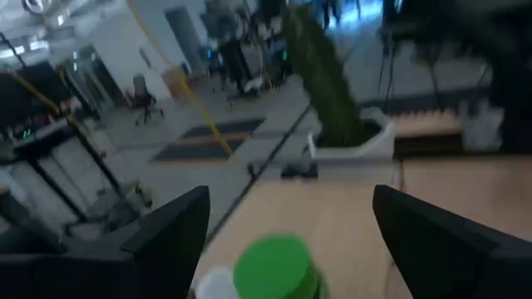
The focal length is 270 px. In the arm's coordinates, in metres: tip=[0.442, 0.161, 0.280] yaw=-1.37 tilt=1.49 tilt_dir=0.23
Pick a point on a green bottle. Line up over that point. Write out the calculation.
Green bottle: at (274, 266)
Going straight down, the gripper lands: below the image
Gap right in the image ≈ -0.024 m
Gap up in the image ≈ 0.010 m
Image right, in the arm's axes = (cos(yaw), sin(yaw)) = (cos(-1.37), sin(-1.37)) = (0.199, -0.980)
Image up, in the arm's axes = (-sin(yaw), cos(yaw)) = (0.980, 0.199)
Move = gap right × image right + gap up × image up = -0.024 × (0.199, -0.980) + 0.010 × (0.980, 0.199) = (0.005, 0.026) m
Goal = tip + move = (0.442, 0.161) + (0.005, 0.026) = (0.447, 0.187) m
Length of the move = √(0.005² + 0.026²) = 0.026 m
Lined up before moving (within 0.02 m)? 0.026 ≥ 0.02, so no
